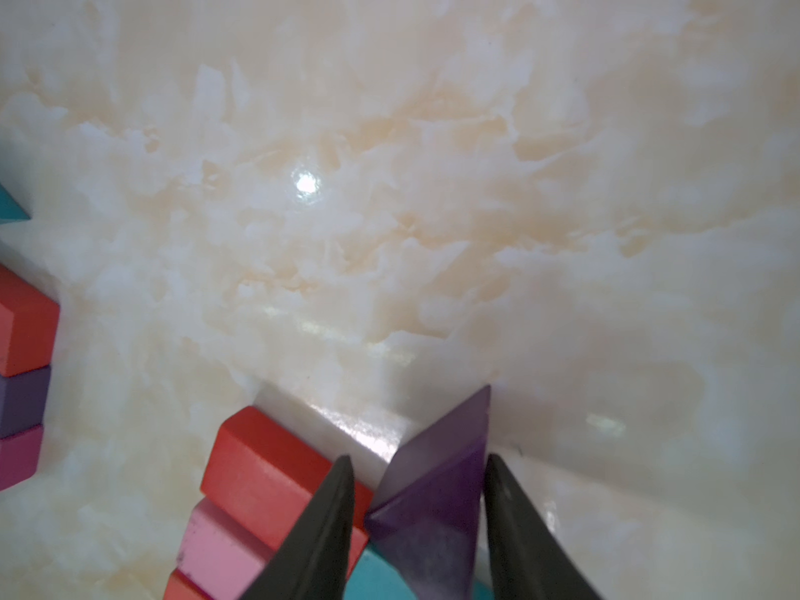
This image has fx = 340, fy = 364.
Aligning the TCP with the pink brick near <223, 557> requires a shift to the left.
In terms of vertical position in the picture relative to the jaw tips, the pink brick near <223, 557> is further down.
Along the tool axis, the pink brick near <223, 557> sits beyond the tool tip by 0.5 cm.
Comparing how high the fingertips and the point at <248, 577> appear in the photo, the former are higher.
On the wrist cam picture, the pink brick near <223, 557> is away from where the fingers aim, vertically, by 4.8 cm down.
